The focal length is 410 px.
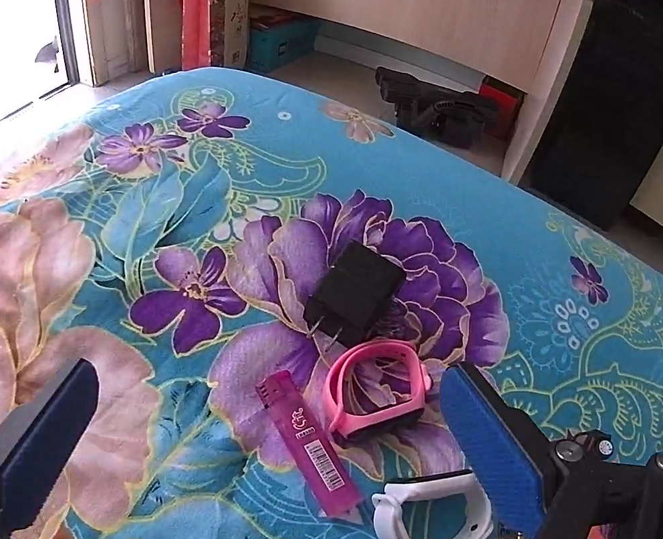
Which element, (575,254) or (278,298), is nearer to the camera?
(278,298)

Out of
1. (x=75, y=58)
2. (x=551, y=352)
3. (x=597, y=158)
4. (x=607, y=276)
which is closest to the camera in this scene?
(x=551, y=352)

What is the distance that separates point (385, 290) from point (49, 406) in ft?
0.617

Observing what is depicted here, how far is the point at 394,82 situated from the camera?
1.154 metres

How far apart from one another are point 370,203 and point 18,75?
5.387 ft

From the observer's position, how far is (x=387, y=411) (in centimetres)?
19.6

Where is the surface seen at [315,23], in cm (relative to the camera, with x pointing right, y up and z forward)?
(-3.2, 100.2, 146.5)

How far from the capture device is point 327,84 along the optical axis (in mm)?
1364

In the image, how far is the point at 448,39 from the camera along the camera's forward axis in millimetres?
1172

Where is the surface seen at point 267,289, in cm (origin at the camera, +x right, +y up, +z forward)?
(-3.9, -1.2, 25.0)

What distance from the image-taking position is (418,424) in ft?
0.700

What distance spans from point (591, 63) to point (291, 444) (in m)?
1.200

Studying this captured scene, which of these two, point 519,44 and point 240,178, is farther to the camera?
point 519,44

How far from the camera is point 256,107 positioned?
1.246ft

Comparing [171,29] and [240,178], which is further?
[171,29]

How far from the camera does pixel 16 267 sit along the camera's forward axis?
0.672 ft

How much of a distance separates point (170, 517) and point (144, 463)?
30mm

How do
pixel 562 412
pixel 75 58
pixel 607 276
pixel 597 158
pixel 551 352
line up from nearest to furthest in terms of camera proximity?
1. pixel 562 412
2. pixel 551 352
3. pixel 607 276
4. pixel 597 158
5. pixel 75 58

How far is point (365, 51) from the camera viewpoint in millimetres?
1487

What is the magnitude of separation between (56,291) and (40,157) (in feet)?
0.497

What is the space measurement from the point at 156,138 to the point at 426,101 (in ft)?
3.123

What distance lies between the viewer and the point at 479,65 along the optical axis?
1.188 metres

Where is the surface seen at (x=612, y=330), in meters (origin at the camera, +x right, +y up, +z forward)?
(0.231, -0.053, 0.274)
